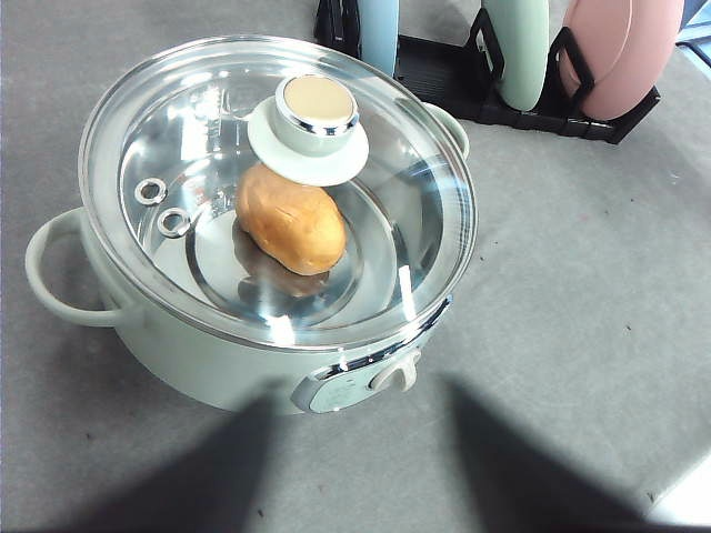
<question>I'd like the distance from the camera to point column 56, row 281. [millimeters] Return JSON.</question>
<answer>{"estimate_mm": 382}</answer>
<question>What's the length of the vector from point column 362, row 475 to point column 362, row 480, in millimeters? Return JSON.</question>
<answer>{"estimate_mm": 3}</answer>
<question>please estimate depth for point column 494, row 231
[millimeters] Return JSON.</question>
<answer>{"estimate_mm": 535}</answer>
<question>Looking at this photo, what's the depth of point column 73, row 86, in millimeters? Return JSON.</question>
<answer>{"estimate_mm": 478}</answer>
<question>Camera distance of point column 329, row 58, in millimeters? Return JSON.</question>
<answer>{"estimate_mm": 381}</answer>
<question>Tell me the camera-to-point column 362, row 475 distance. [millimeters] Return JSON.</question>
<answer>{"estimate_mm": 370}</answer>
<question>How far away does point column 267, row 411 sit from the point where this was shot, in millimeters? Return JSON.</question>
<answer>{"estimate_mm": 104}</answer>
